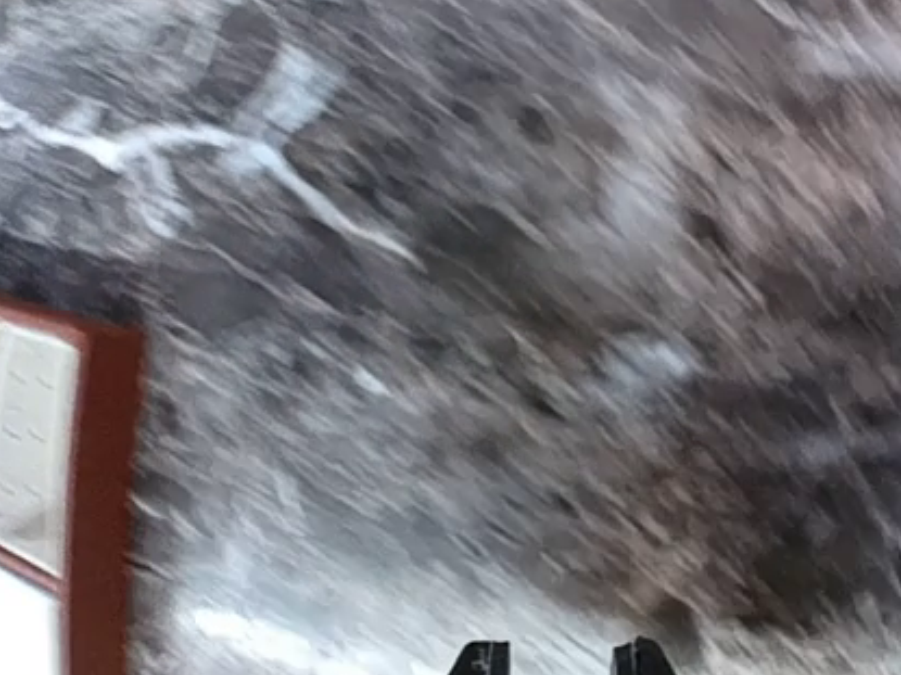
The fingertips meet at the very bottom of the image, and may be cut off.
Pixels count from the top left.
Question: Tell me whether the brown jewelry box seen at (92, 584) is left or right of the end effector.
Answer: left

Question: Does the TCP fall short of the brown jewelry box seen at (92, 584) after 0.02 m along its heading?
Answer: Yes.

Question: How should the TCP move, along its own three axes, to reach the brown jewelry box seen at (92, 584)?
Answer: Left by 0.108 m; down by 0.033 m; forward by 0.035 m.

